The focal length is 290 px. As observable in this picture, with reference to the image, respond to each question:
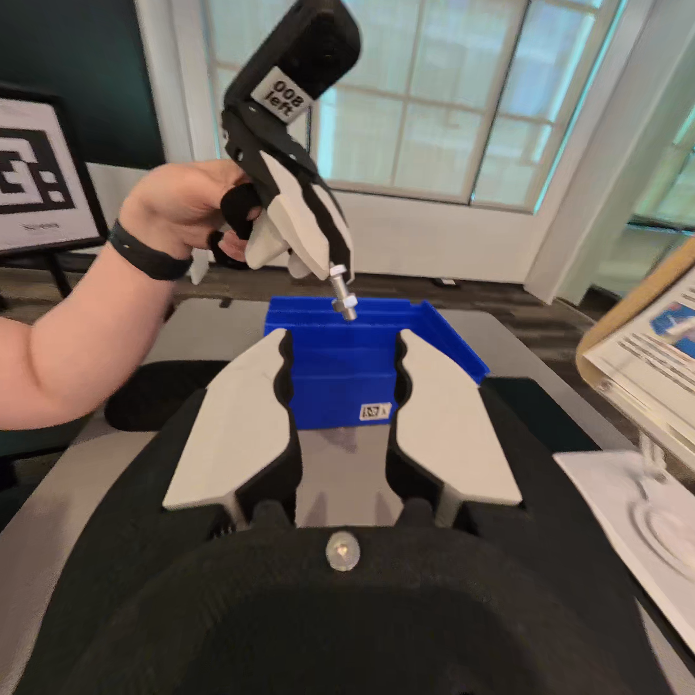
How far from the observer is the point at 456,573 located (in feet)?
0.156

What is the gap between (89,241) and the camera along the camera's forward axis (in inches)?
28.74

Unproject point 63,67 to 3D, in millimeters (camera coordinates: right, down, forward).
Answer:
(-907, -894, 930)

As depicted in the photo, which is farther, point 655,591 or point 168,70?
point 168,70

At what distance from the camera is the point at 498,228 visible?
9.522 feet

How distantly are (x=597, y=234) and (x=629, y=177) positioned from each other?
0.470m

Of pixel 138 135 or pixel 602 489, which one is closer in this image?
pixel 602 489

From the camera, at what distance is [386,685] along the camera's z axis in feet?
0.122

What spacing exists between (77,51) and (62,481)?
4.418 feet

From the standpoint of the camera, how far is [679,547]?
306mm

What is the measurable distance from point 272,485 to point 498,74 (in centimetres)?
335.6

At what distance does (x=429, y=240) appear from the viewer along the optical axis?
2880 millimetres

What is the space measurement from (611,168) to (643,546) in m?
3.270

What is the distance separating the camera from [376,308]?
530 mm

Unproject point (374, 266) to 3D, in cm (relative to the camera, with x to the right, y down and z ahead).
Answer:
(27.4, -81.7, 295.9)

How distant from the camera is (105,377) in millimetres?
305

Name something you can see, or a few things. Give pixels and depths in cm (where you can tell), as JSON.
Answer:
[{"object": "bolt", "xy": [341, 291], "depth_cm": 19.3}, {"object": "blue bin", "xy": [349, 368]}, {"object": "framed black-and-white marker board", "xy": [34, 176], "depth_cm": 61.3}]

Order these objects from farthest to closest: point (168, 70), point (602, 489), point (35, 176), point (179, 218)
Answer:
1. point (168, 70)
2. point (35, 176)
3. point (602, 489)
4. point (179, 218)
